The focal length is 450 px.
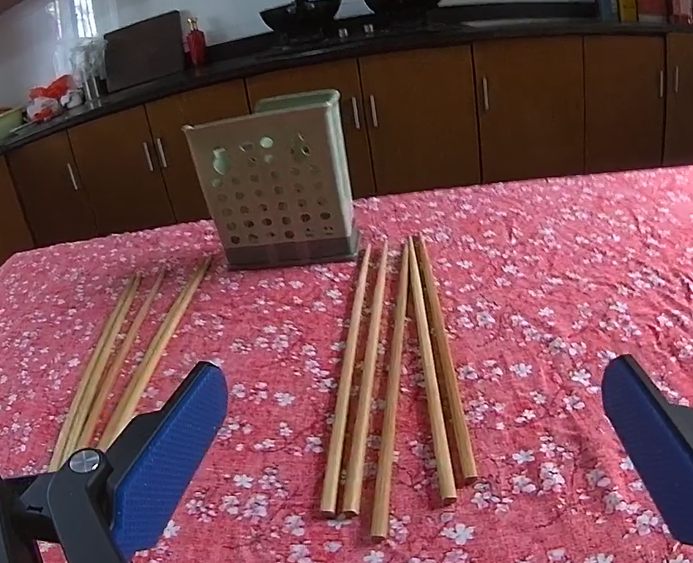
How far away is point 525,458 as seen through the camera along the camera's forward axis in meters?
0.201

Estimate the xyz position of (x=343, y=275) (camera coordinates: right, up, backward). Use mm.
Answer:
(-3, 5, -385)

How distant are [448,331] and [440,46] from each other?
1256mm

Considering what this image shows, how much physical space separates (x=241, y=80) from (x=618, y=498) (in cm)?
145.6

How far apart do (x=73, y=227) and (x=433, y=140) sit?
1.450 metres

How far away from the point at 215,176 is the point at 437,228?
0.213 metres

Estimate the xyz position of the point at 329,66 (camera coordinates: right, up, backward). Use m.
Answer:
(-0.069, 0.668, -1.305)

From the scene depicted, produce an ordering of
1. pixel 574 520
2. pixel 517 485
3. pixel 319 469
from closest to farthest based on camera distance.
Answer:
pixel 574 520 → pixel 517 485 → pixel 319 469

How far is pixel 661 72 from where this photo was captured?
1238 millimetres

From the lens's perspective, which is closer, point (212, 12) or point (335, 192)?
point (335, 192)

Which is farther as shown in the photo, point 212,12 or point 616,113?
point 212,12

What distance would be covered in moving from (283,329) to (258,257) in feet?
0.345

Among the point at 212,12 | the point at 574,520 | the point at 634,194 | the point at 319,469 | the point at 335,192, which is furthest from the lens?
the point at 212,12

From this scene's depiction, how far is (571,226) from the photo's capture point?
1.264 feet

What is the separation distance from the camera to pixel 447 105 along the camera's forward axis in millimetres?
1367

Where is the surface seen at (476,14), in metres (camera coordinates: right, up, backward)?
(0.532, 1.155, -1.651)

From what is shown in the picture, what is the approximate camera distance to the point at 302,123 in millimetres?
335

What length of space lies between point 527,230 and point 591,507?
278 millimetres

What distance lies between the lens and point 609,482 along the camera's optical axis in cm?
17.3

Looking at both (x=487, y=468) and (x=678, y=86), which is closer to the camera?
(x=487, y=468)

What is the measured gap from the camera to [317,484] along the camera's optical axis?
0.215 metres

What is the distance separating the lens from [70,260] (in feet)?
1.697

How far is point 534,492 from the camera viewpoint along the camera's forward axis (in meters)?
0.184
